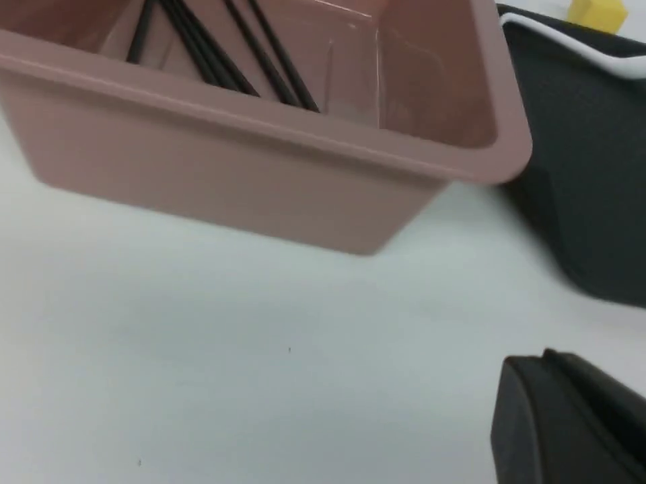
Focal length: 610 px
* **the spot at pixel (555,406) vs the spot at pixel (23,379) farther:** The spot at pixel (23,379)
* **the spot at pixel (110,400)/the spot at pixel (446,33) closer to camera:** The spot at pixel (110,400)
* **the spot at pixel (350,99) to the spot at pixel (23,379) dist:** 0.255 meters
